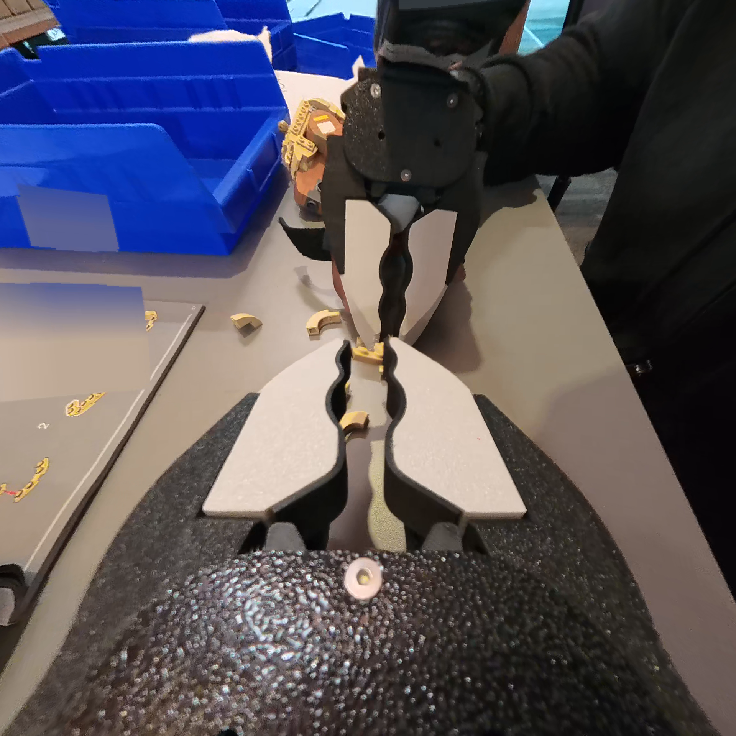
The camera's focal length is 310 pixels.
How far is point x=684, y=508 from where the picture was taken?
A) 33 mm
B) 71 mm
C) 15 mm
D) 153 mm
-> D) 153 mm
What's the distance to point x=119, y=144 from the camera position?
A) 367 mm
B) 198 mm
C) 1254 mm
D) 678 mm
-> B) 198 mm
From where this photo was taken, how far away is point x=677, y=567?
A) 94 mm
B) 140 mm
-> B) 140 mm
